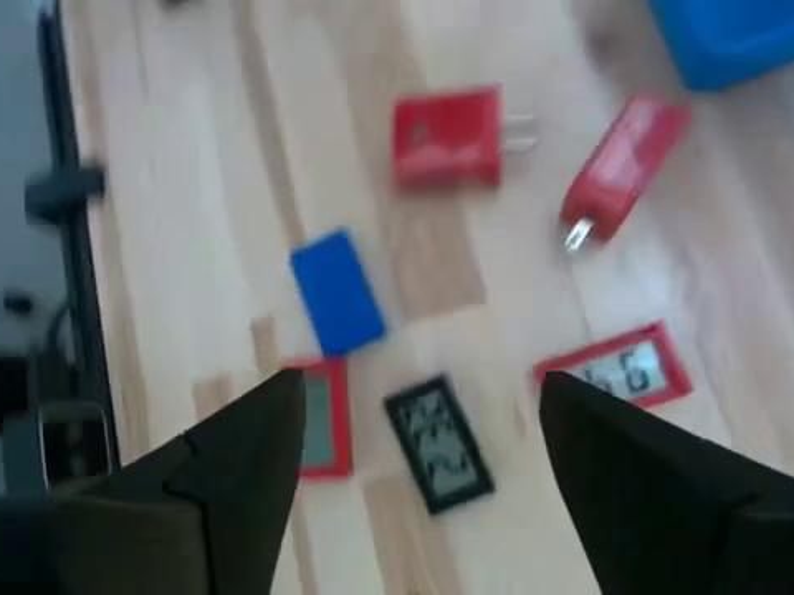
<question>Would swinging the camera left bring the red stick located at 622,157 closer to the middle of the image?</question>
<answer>no</answer>
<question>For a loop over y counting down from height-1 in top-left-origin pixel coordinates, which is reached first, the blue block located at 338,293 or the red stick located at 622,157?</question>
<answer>the blue block</answer>
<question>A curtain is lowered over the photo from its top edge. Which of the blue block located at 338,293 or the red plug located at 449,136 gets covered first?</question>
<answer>the red plug</answer>
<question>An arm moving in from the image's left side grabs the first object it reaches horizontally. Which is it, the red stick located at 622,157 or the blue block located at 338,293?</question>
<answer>the blue block</answer>
